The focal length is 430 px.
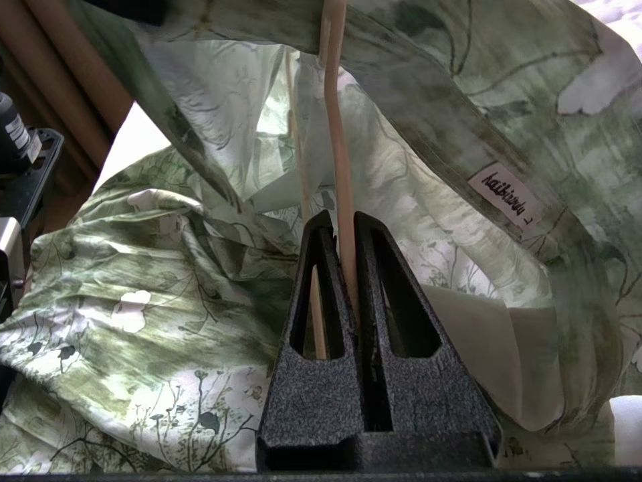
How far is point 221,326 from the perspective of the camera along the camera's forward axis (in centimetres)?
35.8

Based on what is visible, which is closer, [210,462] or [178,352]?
[210,462]

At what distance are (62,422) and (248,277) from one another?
18.0 cm

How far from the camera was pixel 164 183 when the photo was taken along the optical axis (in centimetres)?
49.9

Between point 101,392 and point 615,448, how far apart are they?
34.3 centimetres

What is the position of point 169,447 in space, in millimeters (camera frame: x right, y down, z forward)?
(-99, 135, 280)

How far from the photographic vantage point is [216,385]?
314mm

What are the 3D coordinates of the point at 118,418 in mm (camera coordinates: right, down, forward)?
(-142, 124, 300)

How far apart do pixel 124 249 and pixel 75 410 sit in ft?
0.545

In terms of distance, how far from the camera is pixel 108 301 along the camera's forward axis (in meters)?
0.396

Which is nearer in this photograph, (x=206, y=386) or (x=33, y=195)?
(x=206, y=386)

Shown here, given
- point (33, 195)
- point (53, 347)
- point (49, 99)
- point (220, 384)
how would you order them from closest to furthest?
point (220, 384) → point (53, 347) → point (33, 195) → point (49, 99)

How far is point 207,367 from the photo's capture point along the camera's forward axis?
1.106 feet

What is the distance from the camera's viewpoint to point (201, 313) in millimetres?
373

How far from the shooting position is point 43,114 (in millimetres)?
1337

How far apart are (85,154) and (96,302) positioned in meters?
1.240

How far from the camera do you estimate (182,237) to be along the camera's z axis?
41.2 centimetres
